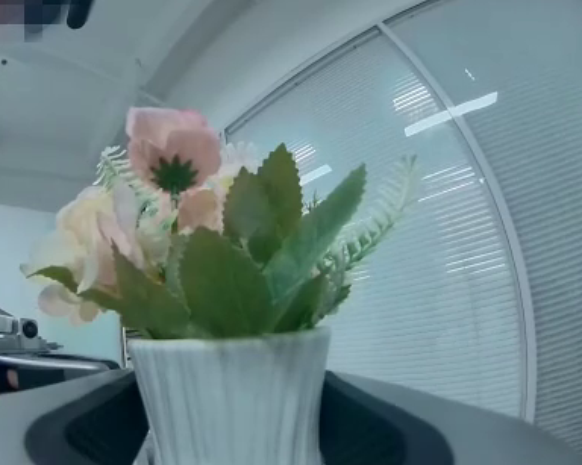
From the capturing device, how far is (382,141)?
0.92 meters

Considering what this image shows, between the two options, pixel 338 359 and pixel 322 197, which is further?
pixel 322 197

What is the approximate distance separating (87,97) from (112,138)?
0.59m

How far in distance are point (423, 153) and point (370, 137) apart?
0.737 feet

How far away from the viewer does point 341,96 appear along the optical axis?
3.437ft

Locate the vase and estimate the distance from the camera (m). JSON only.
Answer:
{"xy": [235, 462], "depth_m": 0.049}

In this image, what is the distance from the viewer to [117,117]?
6.392 ft

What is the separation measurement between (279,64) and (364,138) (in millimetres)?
763

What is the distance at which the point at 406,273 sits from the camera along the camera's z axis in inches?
31.33

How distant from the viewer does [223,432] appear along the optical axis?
49 millimetres

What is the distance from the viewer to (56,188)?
1919mm

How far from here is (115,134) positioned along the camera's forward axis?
6.963ft

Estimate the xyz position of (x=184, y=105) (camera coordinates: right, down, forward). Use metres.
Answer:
(-0.912, -1.208, 1.833)

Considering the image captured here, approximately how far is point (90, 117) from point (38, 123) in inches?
26.86

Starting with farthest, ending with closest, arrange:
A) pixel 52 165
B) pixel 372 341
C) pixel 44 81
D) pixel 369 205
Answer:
pixel 52 165, pixel 44 81, pixel 369 205, pixel 372 341

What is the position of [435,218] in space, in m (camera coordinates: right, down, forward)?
(0.500, -0.054, 0.774)

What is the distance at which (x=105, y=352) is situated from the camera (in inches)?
69.38

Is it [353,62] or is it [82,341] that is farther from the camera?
[82,341]

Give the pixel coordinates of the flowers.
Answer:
[196,238]
